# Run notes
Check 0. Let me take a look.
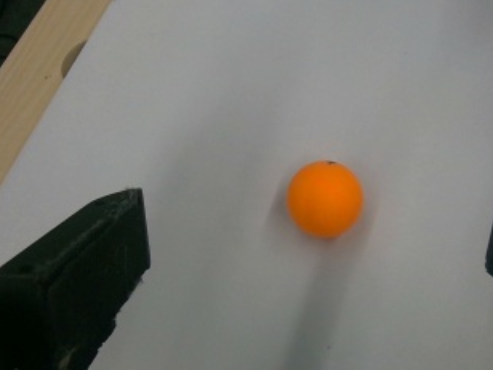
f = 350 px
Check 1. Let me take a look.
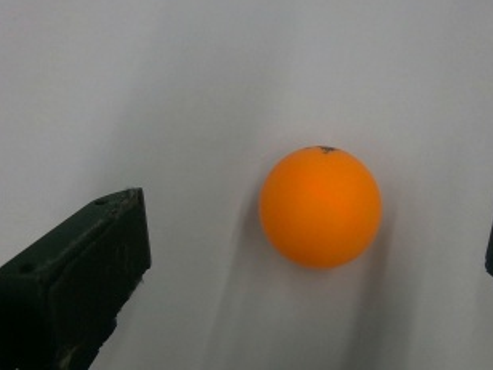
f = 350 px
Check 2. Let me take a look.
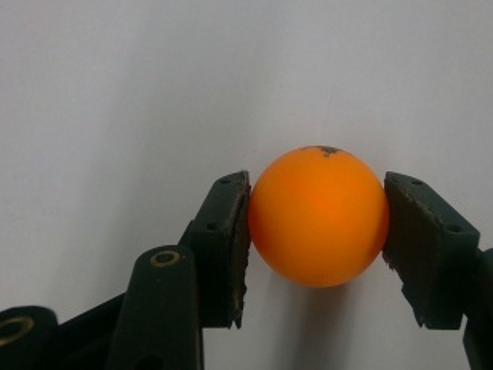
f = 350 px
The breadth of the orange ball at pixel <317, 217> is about 34 millimeters.
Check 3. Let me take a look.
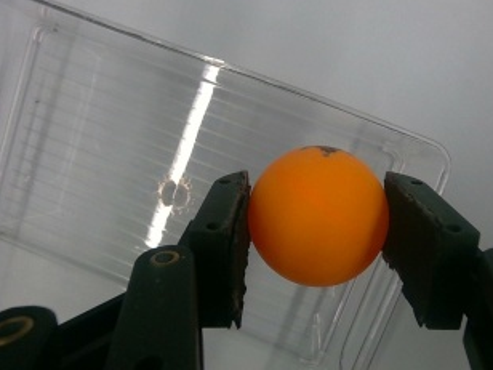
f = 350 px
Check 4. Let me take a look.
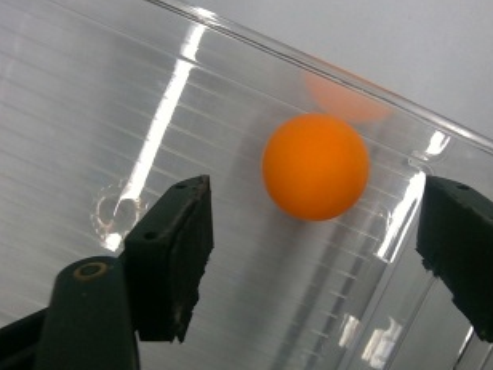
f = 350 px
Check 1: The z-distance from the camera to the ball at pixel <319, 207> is 105 millimeters.
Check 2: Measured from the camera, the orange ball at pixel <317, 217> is 77 millimeters away.
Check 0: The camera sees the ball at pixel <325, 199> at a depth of 173 millimeters.
